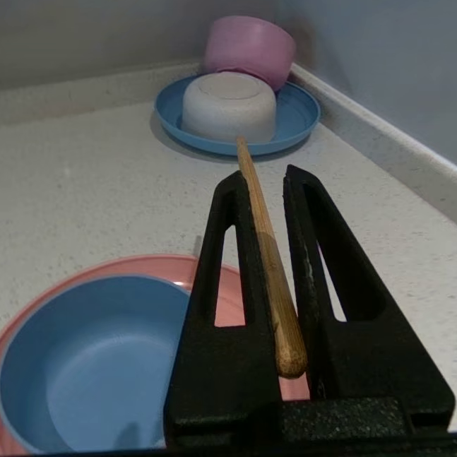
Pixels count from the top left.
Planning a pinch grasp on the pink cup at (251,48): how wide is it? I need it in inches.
around 2.5 in
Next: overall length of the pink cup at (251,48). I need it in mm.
around 103 mm
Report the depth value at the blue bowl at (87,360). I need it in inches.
around 11.2 in
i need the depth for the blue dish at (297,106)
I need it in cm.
around 59.0 cm
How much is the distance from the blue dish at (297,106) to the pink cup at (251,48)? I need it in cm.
around 10.3 cm
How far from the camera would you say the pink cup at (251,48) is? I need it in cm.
around 52.8 cm
